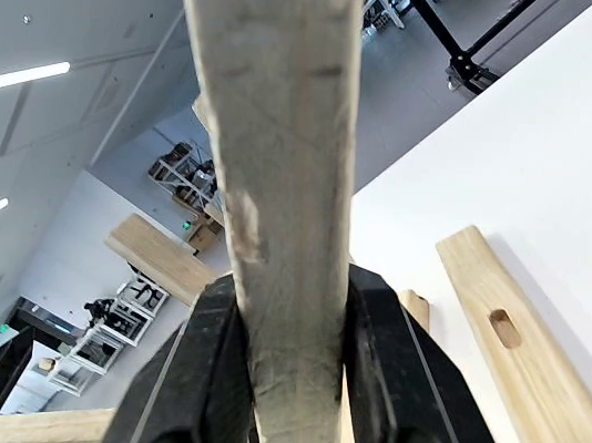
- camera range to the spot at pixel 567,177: 264 millimeters
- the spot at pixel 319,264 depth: 60 millimeters
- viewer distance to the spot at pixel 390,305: 68 millimeters
